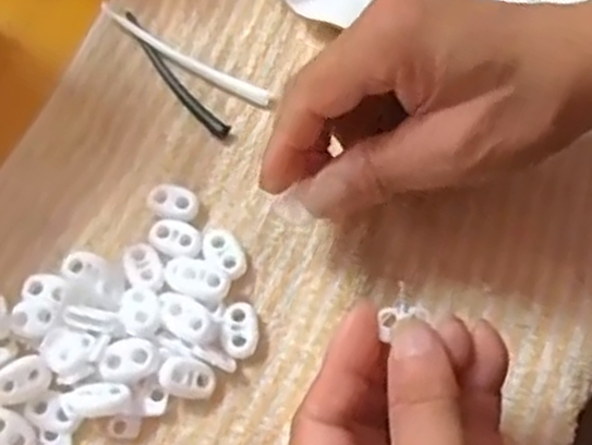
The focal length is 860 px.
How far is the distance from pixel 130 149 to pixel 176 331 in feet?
0.299

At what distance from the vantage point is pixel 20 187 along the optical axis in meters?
0.380

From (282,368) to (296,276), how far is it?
3.8cm

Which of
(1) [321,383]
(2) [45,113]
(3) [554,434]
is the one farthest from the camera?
(2) [45,113]

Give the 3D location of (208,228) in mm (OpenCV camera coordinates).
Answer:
(-37, 2, 365)

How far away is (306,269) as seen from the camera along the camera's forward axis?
0.356 meters

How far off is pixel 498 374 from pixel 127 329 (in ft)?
0.461

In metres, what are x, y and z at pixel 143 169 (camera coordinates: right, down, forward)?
(-0.067, -0.023, 0.378)

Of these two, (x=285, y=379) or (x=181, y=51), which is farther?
(x=181, y=51)

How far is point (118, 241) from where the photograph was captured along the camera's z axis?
1.197 ft

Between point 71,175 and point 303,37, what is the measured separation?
124 millimetres

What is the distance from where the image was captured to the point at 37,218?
372 millimetres

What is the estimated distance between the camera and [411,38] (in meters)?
0.287

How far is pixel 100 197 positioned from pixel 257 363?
0.332 feet

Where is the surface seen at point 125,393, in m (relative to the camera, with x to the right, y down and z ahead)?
(-0.064, 0.064, 0.328)

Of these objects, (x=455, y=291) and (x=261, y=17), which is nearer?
(x=455, y=291)

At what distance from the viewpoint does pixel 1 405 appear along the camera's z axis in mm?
333

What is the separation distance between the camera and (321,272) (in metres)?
0.353

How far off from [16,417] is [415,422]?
0.523ft

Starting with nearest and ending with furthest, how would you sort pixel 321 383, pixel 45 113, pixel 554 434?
pixel 321 383
pixel 554 434
pixel 45 113

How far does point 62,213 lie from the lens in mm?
372

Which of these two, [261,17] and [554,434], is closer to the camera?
[554,434]

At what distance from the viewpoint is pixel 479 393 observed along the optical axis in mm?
299
